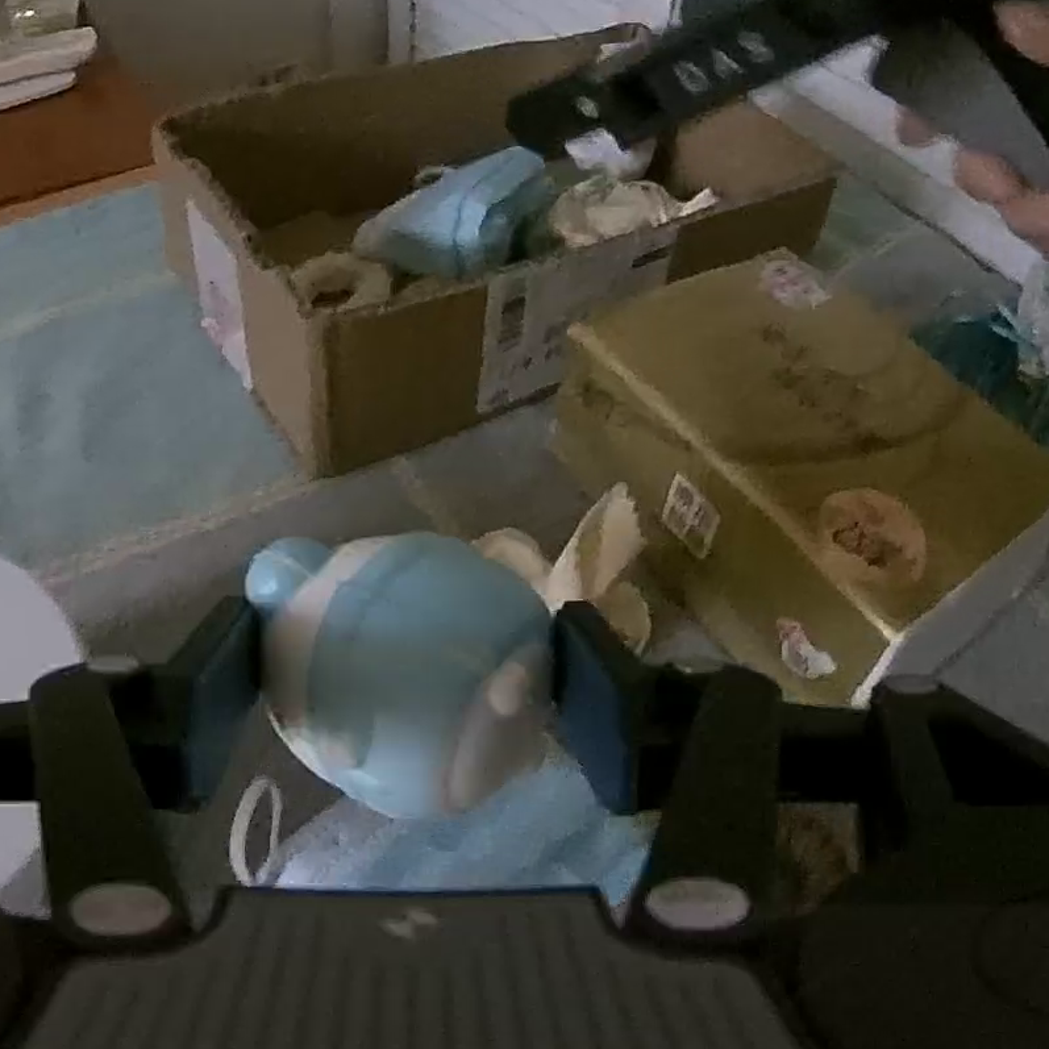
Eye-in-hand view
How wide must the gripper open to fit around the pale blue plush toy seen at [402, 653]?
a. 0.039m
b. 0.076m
a.
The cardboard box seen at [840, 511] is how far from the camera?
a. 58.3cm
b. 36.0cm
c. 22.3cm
c.
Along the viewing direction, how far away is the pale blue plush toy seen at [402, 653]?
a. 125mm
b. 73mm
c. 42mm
a.
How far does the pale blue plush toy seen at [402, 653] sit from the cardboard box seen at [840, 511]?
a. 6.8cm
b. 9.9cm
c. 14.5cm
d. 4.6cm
c.
